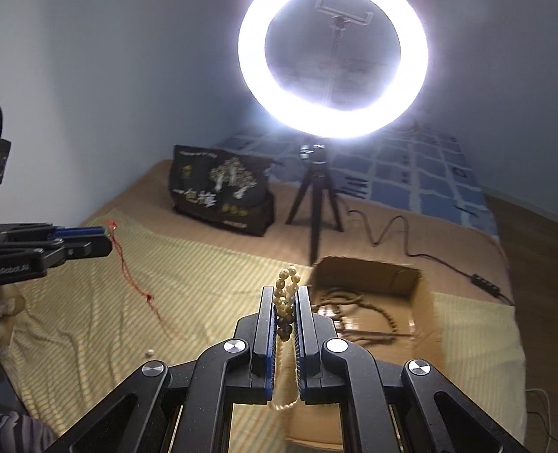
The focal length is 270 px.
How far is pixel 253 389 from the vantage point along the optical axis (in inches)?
2.61

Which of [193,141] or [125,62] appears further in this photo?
[193,141]

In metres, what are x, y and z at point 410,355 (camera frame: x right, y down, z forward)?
(0.181, 0.179, 0.306)

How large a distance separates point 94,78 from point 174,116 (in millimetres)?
329

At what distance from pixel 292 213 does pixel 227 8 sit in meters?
0.881

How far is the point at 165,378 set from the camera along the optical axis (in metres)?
0.061

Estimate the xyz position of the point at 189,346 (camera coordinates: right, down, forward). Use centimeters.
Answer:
(-12.5, 16.7, 32.9)

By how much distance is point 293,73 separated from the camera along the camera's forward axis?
13.08 inches

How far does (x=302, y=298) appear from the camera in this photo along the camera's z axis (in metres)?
0.111

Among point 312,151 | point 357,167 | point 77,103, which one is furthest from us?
point 357,167

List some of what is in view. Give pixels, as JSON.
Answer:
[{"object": "pearl necklace", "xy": [286, 284]}]

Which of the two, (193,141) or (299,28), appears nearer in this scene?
(299,28)

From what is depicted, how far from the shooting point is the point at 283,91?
0.349m

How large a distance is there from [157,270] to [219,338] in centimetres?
18.4

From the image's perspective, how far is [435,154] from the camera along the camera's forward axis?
979mm

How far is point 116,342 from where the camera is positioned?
32.0 centimetres

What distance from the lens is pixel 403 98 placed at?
0.309m

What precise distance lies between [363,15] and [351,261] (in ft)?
1.140
